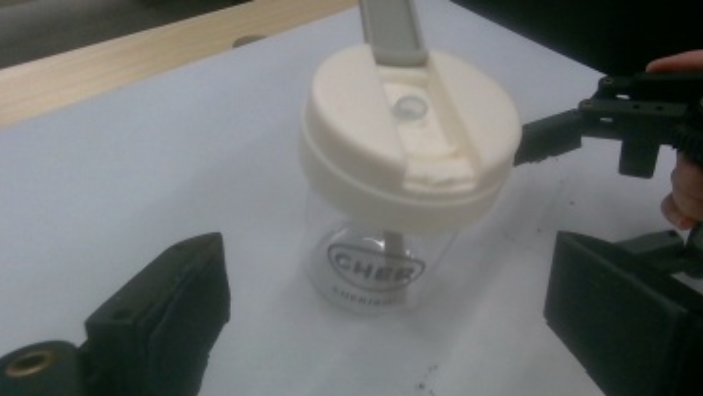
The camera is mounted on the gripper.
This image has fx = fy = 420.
Question: What is the depth value of the white lid at <412, 128> in cm? Round it.
Answer: approximately 14 cm

Question: the white lid at <412, 128>, width
(Unit: cm) Round it.
Answer: approximately 7 cm

